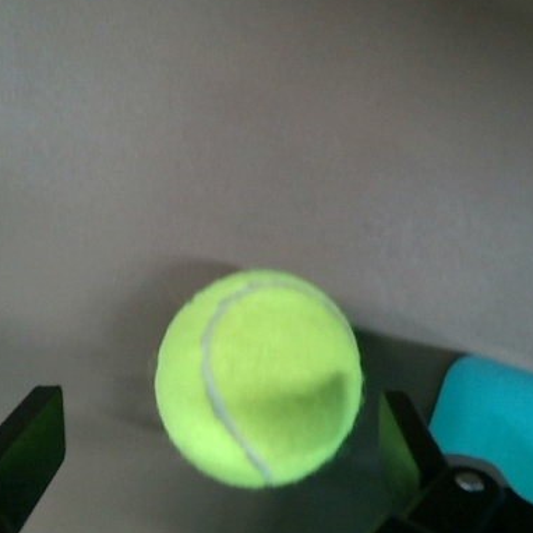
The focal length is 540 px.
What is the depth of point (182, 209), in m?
0.203
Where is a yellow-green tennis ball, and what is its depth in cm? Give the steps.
Pixel: (260, 380)
Edges: (242, 272), (273, 484)
Span in pixels = sqrt((273 - 242)**2 + (484 - 272)**2) = 214 px
Physical span ~ 6.2 cm
Depth = focal length * physical span / span in pixels = 540 * 6.2 / 214 = 15.6 cm
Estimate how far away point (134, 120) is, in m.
0.202
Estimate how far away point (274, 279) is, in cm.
17.0
